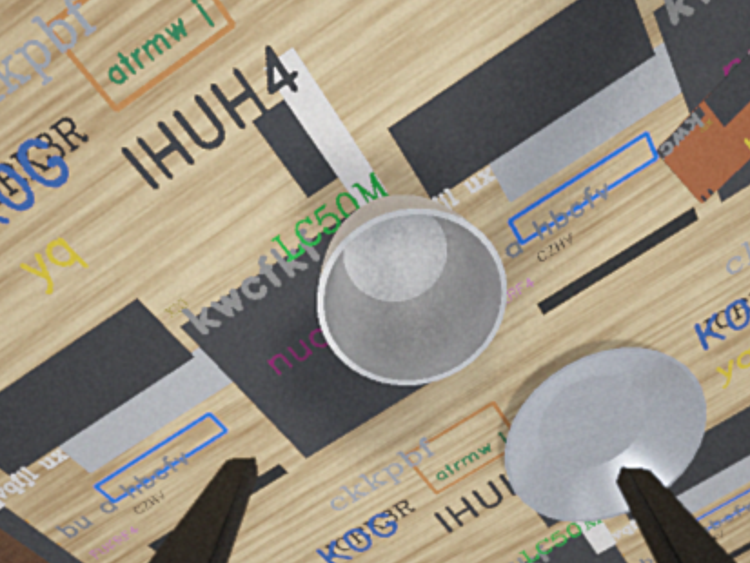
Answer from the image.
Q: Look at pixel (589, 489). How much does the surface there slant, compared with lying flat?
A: 34 deg
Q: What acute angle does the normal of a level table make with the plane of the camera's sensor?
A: 69 deg
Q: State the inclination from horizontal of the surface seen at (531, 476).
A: 35 deg
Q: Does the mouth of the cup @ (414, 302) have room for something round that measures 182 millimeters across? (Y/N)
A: N
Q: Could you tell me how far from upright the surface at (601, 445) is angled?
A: 90 deg
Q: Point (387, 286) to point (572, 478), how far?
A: 224 millimeters
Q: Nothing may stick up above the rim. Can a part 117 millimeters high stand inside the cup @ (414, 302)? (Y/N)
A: N
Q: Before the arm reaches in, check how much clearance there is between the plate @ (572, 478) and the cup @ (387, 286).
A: 91 millimeters
